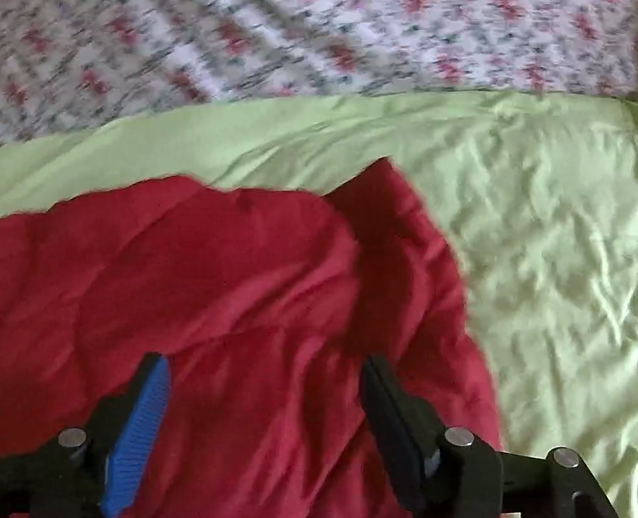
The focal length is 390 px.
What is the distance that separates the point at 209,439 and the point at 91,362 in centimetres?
7.3

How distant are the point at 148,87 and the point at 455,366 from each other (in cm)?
49.5

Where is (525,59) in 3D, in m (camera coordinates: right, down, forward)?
(0.298, -0.271, 0.447)

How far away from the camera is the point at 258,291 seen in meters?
0.183

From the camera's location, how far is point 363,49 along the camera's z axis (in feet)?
1.425

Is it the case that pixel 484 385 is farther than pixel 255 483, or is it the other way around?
pixel 484 385

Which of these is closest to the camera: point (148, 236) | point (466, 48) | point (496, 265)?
point (148, 236)

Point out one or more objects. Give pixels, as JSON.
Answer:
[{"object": "green sheet", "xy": [605, 299]}]

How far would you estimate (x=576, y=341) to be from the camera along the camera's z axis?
9.15 inches

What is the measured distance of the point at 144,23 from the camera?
392 millimetres

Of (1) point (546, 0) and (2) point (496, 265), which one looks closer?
(2) point (496, 265)

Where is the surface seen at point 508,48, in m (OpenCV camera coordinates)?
(0.270, -0.280, 0.441)

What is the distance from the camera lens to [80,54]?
0.406 metres

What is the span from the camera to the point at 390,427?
8.5cm

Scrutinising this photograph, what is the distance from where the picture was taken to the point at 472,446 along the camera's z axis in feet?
0.234

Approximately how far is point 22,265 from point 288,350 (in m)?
0.197

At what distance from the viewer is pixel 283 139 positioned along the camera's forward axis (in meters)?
0.440

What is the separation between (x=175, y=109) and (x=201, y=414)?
1.401ft
